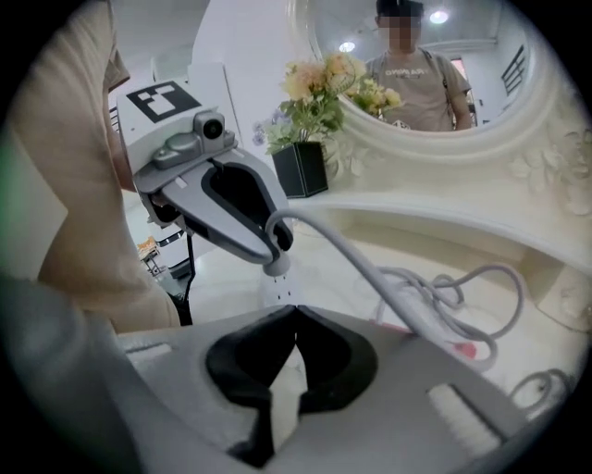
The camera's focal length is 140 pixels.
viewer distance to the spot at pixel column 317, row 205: 0.272 m
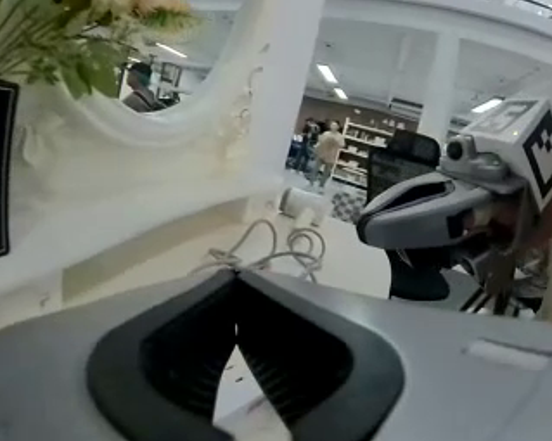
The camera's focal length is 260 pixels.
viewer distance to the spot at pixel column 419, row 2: 2.220 m
